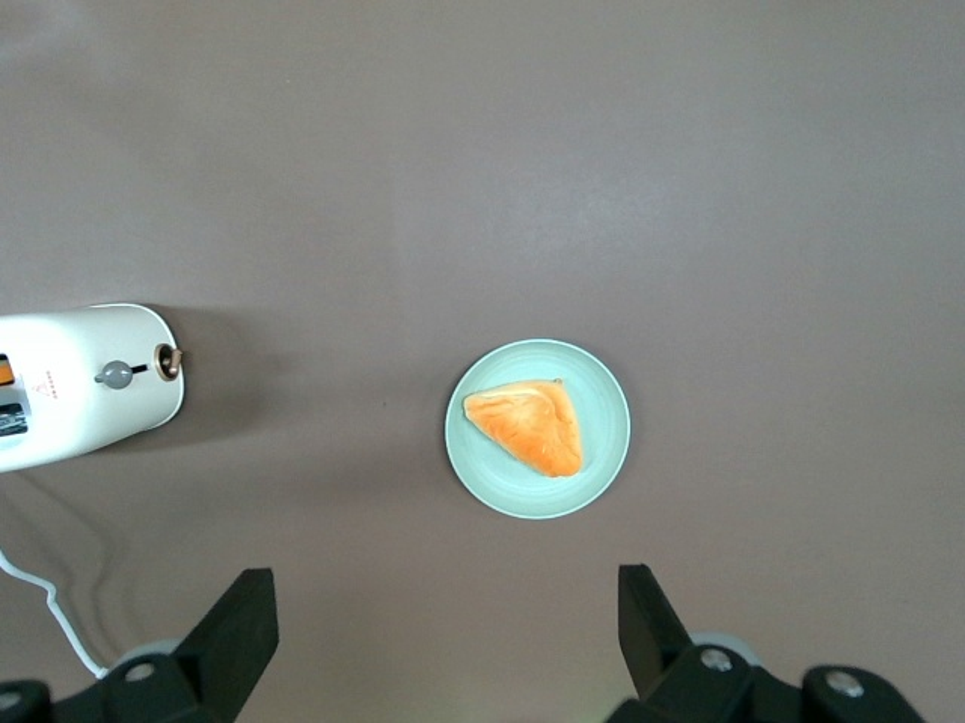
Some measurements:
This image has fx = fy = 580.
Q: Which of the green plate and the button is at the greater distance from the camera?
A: The green plate.
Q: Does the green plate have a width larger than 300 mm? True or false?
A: False.
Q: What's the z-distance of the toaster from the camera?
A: Approx. 479 mm.
